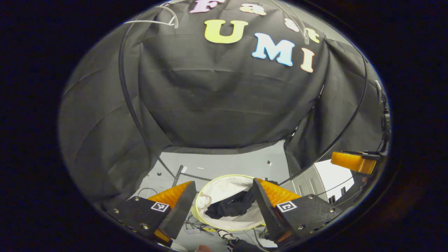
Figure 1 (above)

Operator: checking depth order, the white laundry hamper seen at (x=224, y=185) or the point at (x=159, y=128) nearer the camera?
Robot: The white laundry hamper seen at (x=224, y=185), I think.
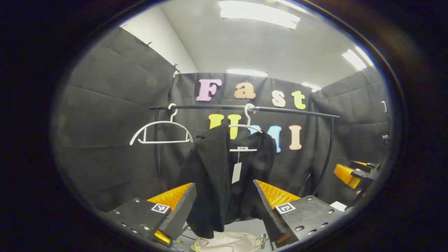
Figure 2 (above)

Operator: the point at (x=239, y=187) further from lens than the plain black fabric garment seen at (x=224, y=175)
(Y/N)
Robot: Y
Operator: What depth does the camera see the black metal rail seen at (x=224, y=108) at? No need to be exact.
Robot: I'd estimate 0.43 meters.
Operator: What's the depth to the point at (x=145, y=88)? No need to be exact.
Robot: 0.84 meters or so.
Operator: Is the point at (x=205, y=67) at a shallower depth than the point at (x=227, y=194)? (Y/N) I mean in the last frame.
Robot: N
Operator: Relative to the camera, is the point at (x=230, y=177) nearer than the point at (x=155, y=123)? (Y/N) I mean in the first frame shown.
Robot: Y
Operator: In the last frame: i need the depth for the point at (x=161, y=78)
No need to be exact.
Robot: That's 1.05 meters.
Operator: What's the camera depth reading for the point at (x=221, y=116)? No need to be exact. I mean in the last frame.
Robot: Depth: 1.10 meters.
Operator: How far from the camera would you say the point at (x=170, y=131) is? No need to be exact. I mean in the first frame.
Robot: The depth is 1.04 meters.
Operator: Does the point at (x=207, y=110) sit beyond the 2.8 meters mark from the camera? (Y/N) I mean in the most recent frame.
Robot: N
